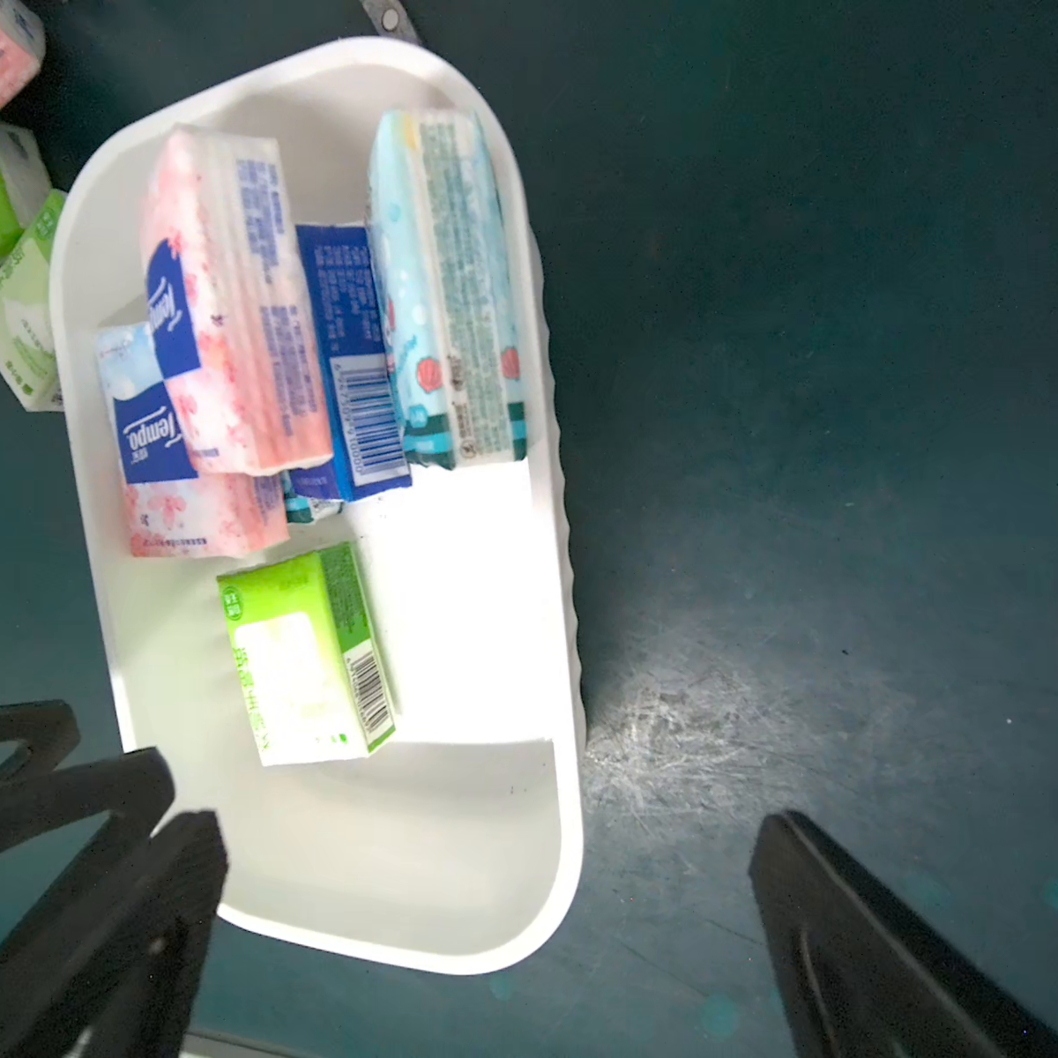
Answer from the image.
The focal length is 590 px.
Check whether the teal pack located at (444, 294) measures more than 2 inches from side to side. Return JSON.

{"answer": false}

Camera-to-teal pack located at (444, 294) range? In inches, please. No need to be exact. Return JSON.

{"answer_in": 5}

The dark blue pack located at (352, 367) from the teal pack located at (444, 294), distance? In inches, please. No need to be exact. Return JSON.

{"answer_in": 2}

